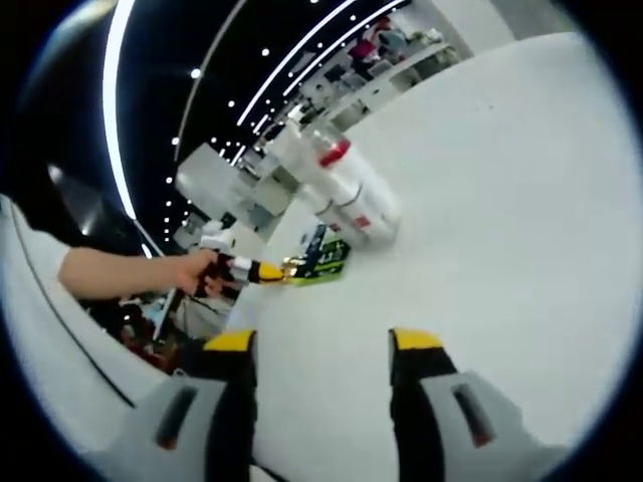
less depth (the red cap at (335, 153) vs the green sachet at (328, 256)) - The red cap.
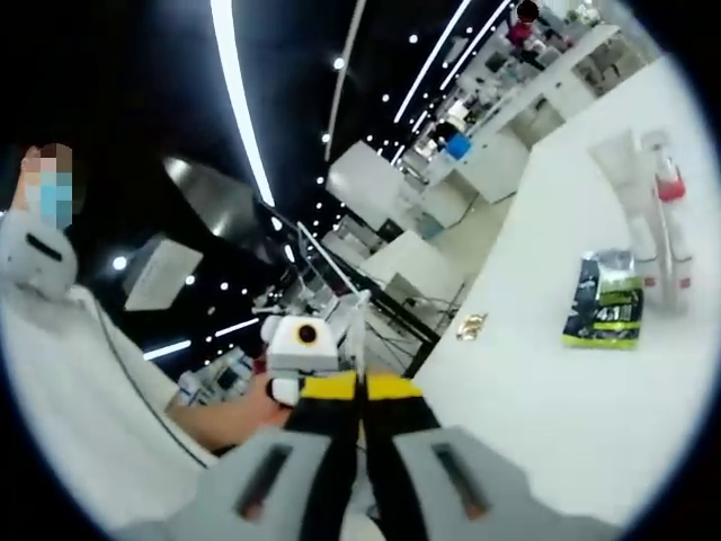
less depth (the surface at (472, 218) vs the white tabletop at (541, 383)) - The white tabletop at (541, 383).
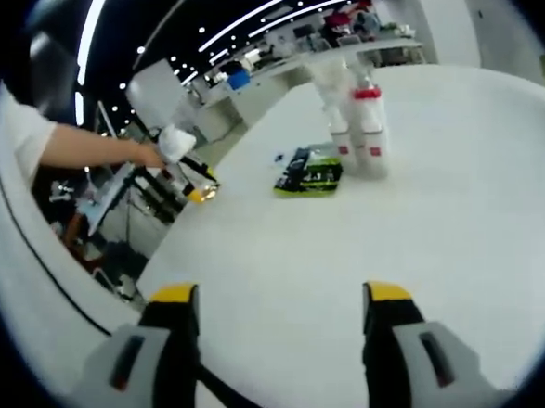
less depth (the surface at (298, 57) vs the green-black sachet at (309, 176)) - The green-black sachet at (309, 176).
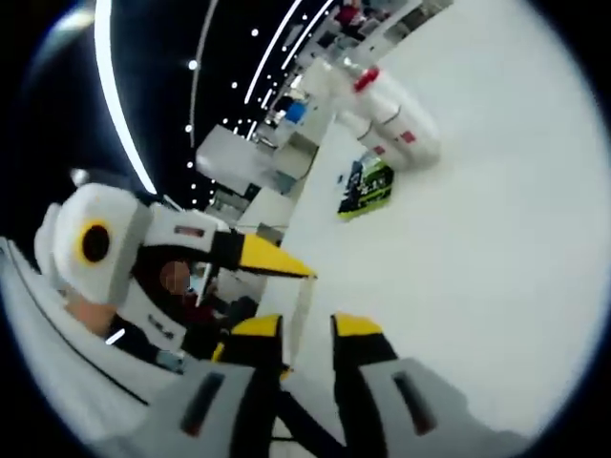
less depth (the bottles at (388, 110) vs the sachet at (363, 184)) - The bottles.
